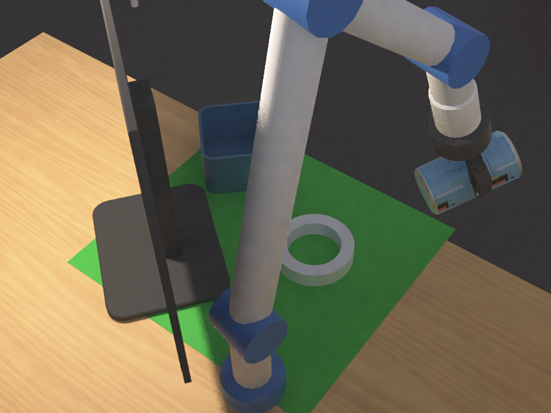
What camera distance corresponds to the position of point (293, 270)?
1.04 m

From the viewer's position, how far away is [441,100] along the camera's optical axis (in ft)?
2.74

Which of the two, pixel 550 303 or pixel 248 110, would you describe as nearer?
pixel 550 303

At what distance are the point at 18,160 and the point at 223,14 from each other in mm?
1628

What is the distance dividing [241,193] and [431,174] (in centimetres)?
32.1

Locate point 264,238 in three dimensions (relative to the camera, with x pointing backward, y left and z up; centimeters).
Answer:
(-74.1, 1.0, -3.1)

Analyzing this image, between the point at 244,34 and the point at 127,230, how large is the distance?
1656 mm

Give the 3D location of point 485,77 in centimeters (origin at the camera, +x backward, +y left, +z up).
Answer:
(-245.7, -66.9, 41.0)

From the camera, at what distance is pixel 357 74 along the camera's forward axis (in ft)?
8.15

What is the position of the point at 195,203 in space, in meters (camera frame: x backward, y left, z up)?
(-1.150, 0.118, 0.005)

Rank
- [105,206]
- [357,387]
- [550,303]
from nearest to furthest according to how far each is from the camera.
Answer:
[357,387] → [550,303] → [105,206]

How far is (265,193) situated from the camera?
2.318 ft

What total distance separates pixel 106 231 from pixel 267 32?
5.493 ft

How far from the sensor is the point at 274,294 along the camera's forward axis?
0.81 metres

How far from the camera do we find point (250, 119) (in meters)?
1.23

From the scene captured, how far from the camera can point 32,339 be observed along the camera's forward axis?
1.01 m

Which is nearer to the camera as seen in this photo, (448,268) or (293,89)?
(293,89)

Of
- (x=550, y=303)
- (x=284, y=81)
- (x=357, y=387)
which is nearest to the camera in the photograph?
(x=284, y=81)

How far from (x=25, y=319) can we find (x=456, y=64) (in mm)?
647

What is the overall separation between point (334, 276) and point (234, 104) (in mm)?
330

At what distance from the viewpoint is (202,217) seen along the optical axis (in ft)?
3.71

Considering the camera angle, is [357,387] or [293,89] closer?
[293,89]

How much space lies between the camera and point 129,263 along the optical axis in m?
1.08
